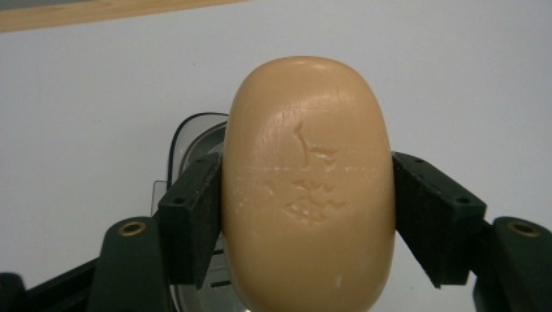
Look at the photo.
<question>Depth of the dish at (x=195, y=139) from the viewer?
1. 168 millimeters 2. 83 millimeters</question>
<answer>1.</answer>
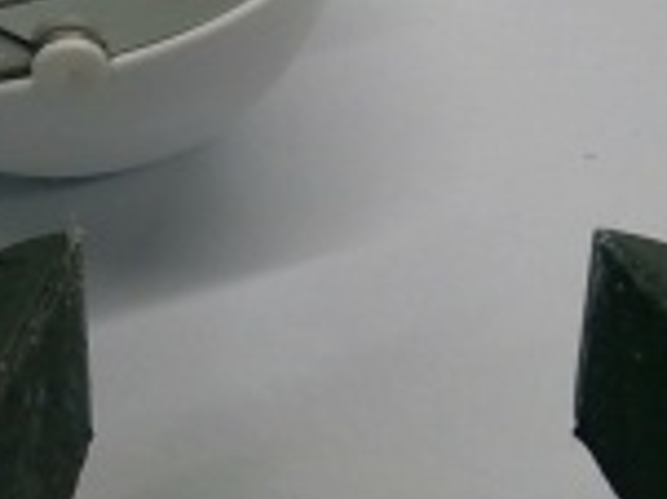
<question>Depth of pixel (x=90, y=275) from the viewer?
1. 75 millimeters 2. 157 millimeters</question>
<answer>2.</answer>
